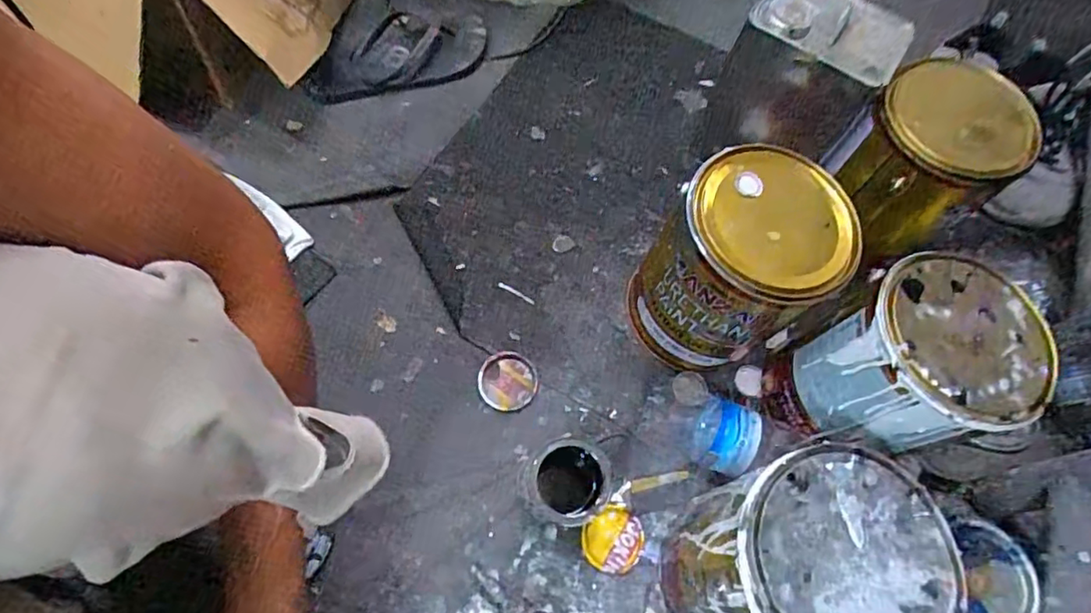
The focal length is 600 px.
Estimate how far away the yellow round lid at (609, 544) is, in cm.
60.6
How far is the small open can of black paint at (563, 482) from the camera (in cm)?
57.5
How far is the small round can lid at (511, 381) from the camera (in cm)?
66.2
